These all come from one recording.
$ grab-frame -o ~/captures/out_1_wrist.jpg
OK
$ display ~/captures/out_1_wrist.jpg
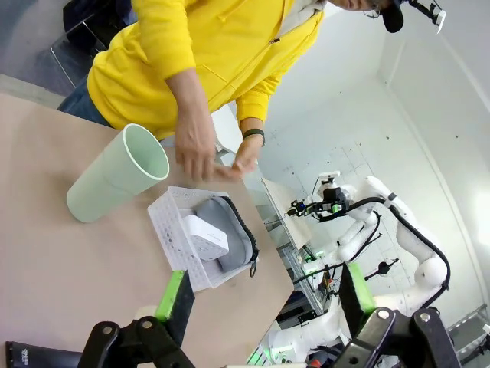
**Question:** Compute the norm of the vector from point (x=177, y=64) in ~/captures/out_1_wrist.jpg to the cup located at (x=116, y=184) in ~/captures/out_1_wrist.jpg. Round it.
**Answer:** Around 26 centimeters

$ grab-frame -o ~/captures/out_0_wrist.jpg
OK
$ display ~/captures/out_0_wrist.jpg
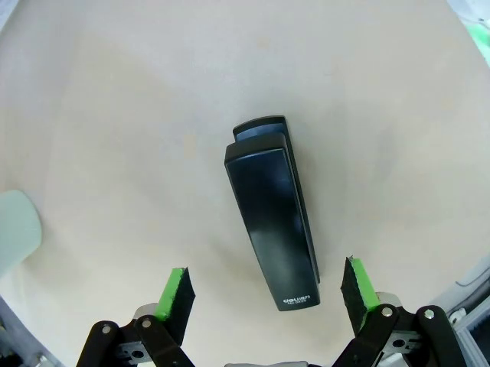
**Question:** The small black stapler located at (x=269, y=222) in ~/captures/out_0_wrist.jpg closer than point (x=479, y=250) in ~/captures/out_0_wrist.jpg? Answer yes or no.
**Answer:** Yes

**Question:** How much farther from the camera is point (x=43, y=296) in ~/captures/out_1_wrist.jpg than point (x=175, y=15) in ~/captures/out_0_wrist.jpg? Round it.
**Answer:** 10 centimeters

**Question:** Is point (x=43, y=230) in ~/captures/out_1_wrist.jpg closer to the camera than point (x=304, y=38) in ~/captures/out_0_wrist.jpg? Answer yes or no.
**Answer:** No

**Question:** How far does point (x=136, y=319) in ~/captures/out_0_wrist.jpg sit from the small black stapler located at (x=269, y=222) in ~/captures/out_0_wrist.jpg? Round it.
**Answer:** Around 7 centimeters

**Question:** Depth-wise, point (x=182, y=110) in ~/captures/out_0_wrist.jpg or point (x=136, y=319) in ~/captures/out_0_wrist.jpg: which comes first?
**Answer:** Point (x=136, y=319) in ~/captures/out_0_wrist.jpg

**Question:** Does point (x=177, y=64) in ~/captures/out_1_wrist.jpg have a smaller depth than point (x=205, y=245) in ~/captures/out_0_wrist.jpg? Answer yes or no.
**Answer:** No

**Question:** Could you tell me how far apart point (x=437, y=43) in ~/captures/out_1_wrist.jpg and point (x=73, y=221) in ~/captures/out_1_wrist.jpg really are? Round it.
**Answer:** Around 248 centimeters

